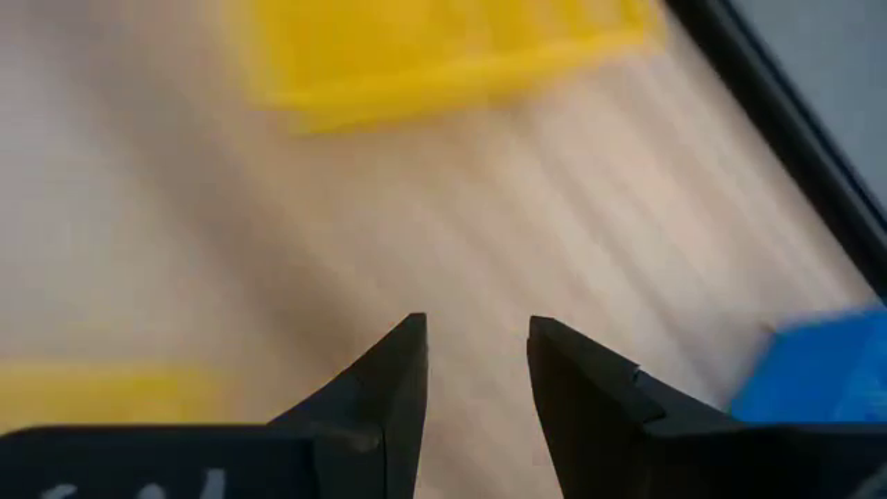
Teleop check — nudging the hand 4.9 centimetres forward, would it still be short of the yellow basket at pixel (358,61)? Answer: Yes
Distance and direction, both horizontal and vertical, from the gripper's aim to the yellow basket at pixel (358,61)? Answer: Left by 4.6 centimetres / up by 6.5 centimetres
